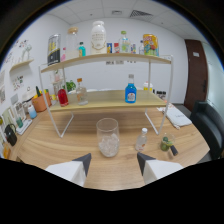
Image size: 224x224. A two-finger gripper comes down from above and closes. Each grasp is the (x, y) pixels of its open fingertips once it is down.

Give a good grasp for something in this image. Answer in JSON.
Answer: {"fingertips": [[135, 139], [149, 133]]}

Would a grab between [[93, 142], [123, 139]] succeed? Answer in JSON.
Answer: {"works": false, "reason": "slips"}

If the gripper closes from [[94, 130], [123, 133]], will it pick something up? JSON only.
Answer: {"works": true}

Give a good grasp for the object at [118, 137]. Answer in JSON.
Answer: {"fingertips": [[93, 133], [121, 131]]}

